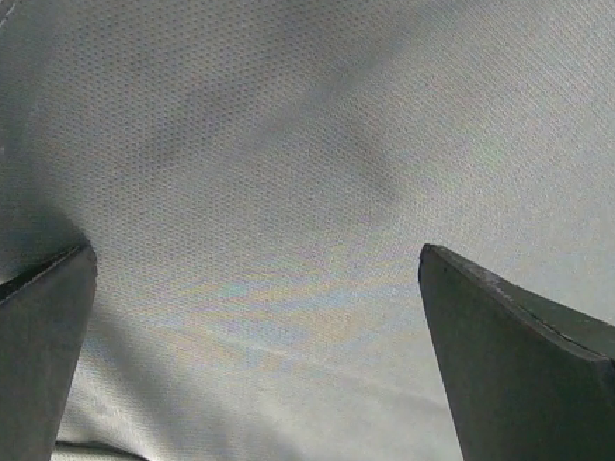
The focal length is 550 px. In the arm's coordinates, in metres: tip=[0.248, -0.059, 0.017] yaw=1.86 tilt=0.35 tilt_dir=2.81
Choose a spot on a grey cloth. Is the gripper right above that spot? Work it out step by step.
Grey cloth: pixel (267, 70)
Where the gripper would land: (241, 243)
Gap right in the image ≈ 0.007 m
Gap up in the image ≈ 0.050 m
Image right, in the arm's axes = (cos(yaw), sin(yaw)) = (cos(1.86), sin(1.86)) = (-0.285, 0.958)
Image up, in the arm's axes = (-sin(yaw), cos(yaw)) = (-0.958, -0.285)
Move = gap right × image right + gap up × image up = 0.007 × (-0.285, 0.958) + 0.050 × (-0.958, -0.285) = (-0.050, -0.008) m
Target = tip + move = (0.248, -0.059) + (-0.050, -0.008) = (0.198, -0.067) m
Length of the move = √((-0.050)² + (-0.008)²) = 0.051 m
Lined up (within 0.02 m)? 0.051 ≥ 0.02, so no
